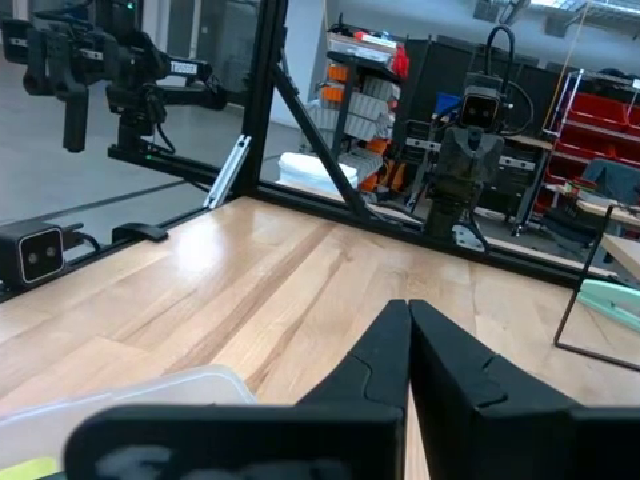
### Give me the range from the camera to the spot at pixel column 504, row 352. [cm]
45.4 cm

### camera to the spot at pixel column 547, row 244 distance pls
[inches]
133.9 in

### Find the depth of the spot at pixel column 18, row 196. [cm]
250.4 cm

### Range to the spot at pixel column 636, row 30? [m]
3.598 m

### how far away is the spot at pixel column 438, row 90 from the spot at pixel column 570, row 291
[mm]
3238 mm

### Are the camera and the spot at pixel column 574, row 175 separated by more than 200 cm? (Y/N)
Y

